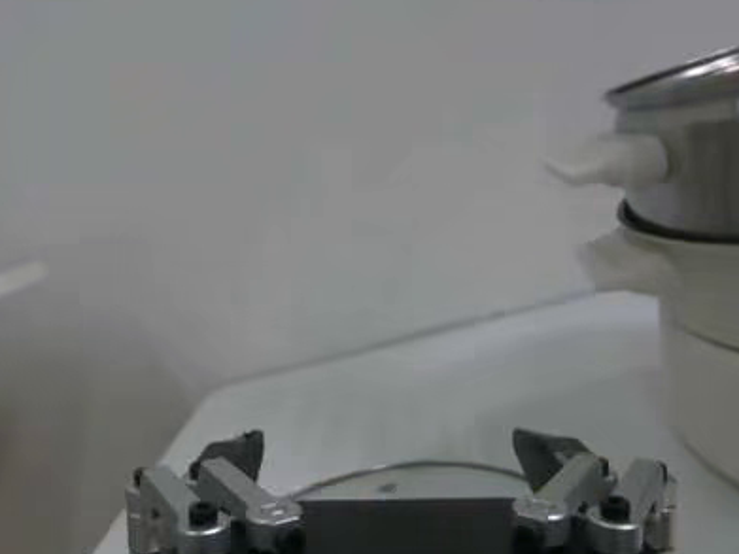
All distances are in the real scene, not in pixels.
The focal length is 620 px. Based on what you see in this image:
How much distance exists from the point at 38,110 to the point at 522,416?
616 mm

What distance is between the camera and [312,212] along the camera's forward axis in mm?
701

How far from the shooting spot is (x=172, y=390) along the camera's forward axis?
30.26 inches

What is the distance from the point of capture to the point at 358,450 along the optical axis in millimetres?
505

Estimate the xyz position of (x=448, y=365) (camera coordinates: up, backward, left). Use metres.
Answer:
(-0.089, -0.621, -0.079)

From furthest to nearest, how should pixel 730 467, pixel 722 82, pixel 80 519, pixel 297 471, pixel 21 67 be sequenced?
pixel 80 519 > pixel 21 67 > pixel 297 471 > pixel 730 467 > pixel 722 82

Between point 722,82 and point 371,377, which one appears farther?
point 371,377

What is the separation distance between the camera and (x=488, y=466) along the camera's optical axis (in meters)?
0.424

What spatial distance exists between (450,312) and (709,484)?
1.269 ft

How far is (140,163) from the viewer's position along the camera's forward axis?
0.704m

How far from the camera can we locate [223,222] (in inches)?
28.01

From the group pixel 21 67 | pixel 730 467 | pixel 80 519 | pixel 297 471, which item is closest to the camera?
pixel 730 467

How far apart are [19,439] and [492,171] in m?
0.692

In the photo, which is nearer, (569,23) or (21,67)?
(569,23)

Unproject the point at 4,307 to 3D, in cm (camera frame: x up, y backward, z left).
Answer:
(-3.8, -75.9, 45.4)

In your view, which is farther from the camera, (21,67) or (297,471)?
(21,67)

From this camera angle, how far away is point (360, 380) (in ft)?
2.126

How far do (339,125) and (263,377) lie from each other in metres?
0.305

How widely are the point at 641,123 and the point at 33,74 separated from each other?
65.2 centimetres

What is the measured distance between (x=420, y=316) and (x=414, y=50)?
289mm

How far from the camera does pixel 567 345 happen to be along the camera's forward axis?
1.924ft

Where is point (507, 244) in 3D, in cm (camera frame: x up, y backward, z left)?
(3.5, -69.2, -15.2)

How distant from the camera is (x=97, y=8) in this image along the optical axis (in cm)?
66.7
